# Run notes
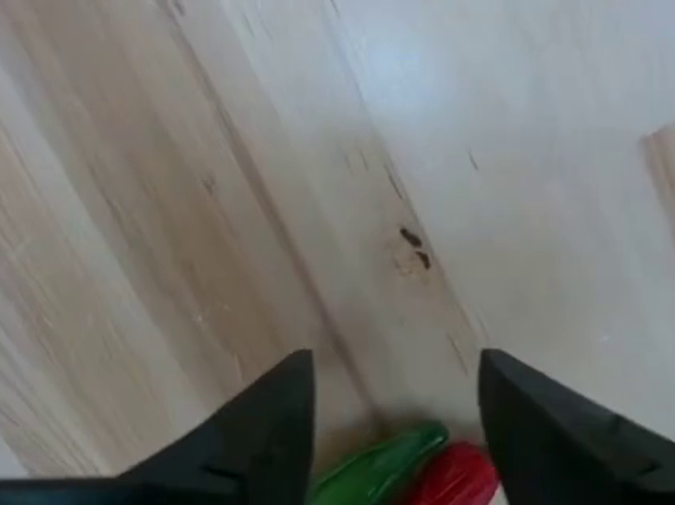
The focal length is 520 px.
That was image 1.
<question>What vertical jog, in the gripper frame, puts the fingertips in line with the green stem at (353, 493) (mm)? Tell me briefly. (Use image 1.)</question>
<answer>Should be 27 millimetres down.</answer>
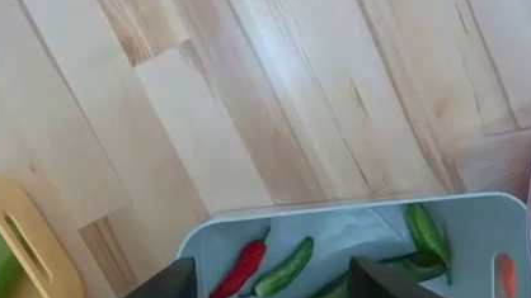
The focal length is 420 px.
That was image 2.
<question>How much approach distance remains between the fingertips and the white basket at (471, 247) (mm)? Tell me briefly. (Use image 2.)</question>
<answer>That'd be 145 millimetres.</answer>
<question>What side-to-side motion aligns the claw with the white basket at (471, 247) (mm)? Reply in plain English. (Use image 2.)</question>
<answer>142 millimetres right to line up with the white basket at (471, 247).</answer>
